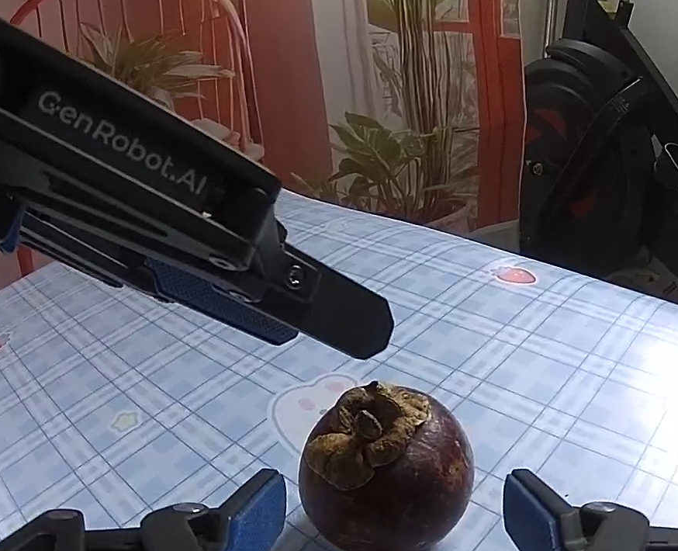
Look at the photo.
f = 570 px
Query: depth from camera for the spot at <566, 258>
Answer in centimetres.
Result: Around 115.4 cm.
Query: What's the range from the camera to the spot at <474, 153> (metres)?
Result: Around 1.054 m.
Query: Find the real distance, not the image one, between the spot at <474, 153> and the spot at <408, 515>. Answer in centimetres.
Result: Around 96.8 cm.
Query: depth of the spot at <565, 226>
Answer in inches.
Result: Around 44.8 in.
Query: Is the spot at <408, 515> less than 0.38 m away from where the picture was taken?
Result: Yes.
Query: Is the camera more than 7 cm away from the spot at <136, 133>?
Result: Yes.
